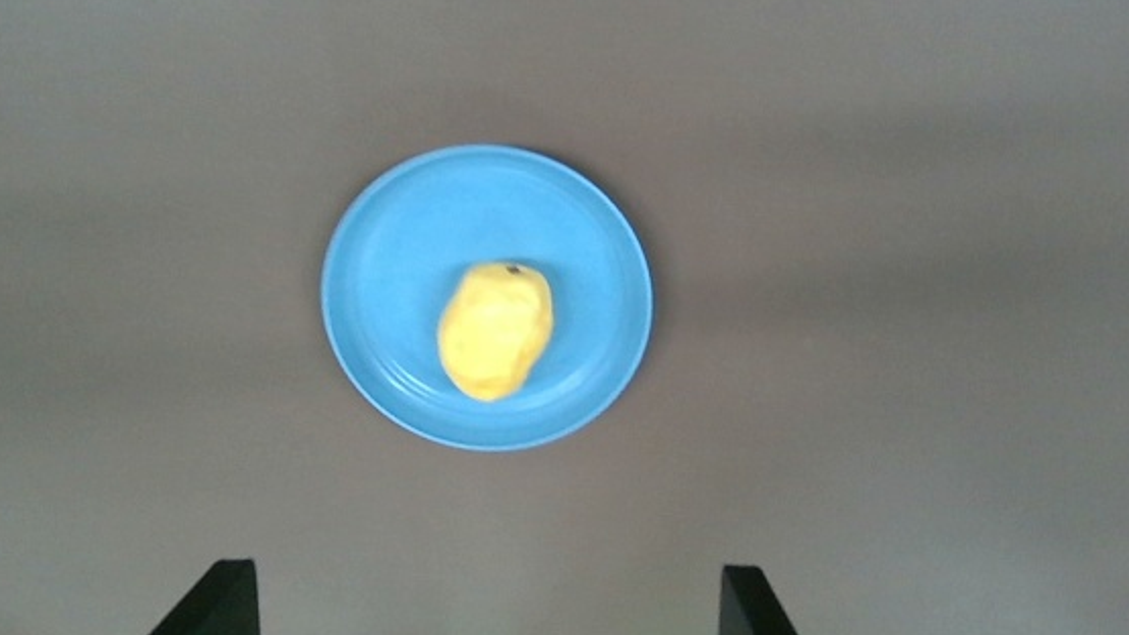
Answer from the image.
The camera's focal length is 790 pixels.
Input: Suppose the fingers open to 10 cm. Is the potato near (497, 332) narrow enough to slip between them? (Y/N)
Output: Y
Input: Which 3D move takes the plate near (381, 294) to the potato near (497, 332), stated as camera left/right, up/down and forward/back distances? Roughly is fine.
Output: 7 cm right / 2 cm down / 3 cm back
